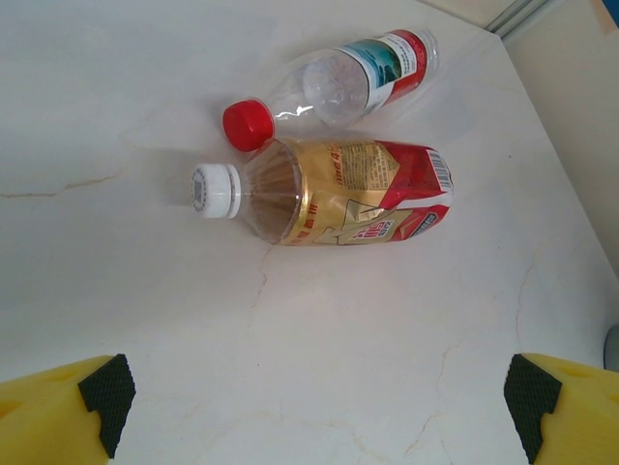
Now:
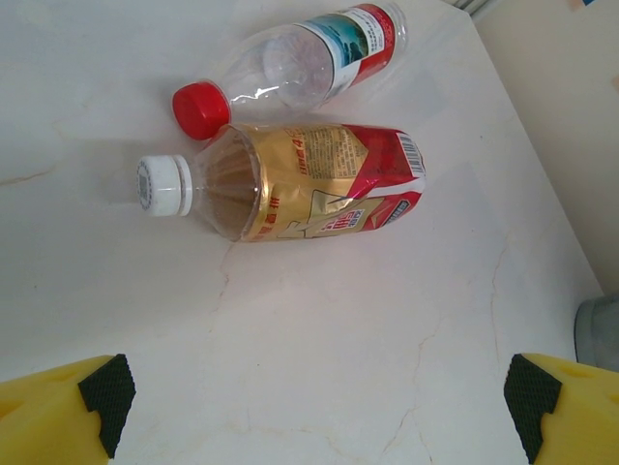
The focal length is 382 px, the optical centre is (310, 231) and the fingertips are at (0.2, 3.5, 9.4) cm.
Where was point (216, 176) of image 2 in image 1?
[261, 184]
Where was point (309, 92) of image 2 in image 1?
[345, 110]
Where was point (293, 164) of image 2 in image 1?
[331, 175]
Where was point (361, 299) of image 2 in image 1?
[388, 306]
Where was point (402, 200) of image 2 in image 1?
[430, 212]
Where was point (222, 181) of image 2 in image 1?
[267, 189]
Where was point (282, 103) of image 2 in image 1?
[320, 120]
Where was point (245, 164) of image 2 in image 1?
[287, 173]
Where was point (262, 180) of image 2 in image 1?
[303, 188]
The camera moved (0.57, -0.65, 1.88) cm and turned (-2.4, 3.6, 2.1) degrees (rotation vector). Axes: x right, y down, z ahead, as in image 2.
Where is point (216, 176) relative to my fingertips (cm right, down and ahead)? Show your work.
In image 1: (261, 184)
Lens distortion: small
Without the rotation = (261, 184) rotated by (2.4, -3.6, -2.1) degrees = (234, 169)
Shift in x = 234 - 216 = 18 px
Pixels from centre = 234 - 310 = -76 px
Depth = (focal length * move right - pixels from centre * move ahead) / shift = (382 * 0.57 - (-76) * 1.88) / 18 = (217.74 - (-142.88)) / 18 = 360.62 / 18 = 20.0 cm
Right of the camera = (x - centre x) * depth / focal length = (216 - 310) * 20.0 / 382 = -4.9 cm
Down from the camera = (y - centre y) * depth / focal length = (176 - 231) * 20.0 / 382 = -2.9 cm
Offset = (right, down, depth) - fingertips = (-4.9, -2.9, 20.0) - (0.2, 3.5, 9.4) = (-5.1, -6.4, 10.6) cm
Would closing now pinch that exact spot? no
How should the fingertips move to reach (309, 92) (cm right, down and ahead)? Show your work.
In image 1: (345, 110)
Lens distortion: small
Without the rotation = (345, 110) rotated by (2.4, -3.6, -2.1) degrees = (316, 92)
Shift in x = 316 - 309 = 7 px, too small to triangulate
Depth by eye ≈ 26.1 cm
Right of the camera = (x - centre x) * depth / focal length = (309 - 310) * 26.1 / 382 = -0.1 cm
Down from the camera = (y - centre y) * depth / focal length = (92 - 231) * 26.1 / 382 = -9.5 cm
Offset = (right, down, depth) - fingertips = (-0.1, -9.5, 26.1) - (0.2, 3.5, 9.4) = (-0.3, -13.0, 16.7) cm
Would closing now pinch that exact spot? no
